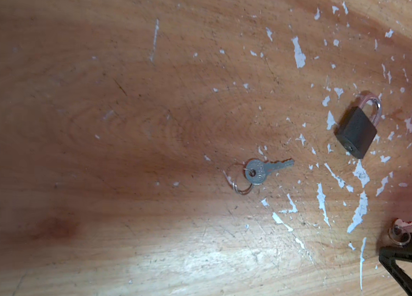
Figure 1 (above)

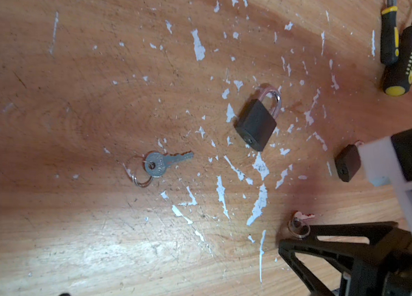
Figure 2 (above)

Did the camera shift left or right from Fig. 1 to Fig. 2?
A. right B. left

A.

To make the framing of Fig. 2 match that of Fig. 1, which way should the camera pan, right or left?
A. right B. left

B.

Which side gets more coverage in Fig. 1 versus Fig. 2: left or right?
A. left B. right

A.

